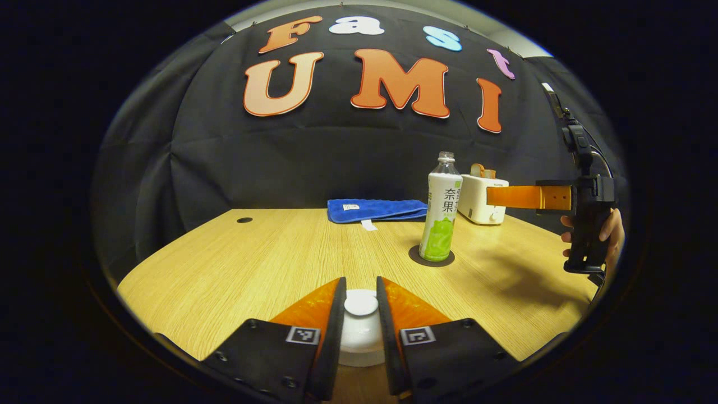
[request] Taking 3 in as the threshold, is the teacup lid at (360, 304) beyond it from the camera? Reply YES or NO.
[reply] YES.
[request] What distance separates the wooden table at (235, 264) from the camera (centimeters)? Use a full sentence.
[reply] The depth of the wooden table at (235, 264) is 28.3 cm.
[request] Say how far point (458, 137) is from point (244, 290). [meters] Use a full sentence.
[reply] From point (458, 137) to point (244, 290) it is 0.803 m.
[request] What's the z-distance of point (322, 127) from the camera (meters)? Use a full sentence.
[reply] Seen from the camera, point (322, 127) lies at a depth of 0.548 m.
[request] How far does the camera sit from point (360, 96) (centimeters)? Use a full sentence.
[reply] From the lens, point (360, 96) is about 51.1 cm away.
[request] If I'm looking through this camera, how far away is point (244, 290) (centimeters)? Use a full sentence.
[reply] From the viewpoint of this photo, point (244, 290) is 21.4 cm away.
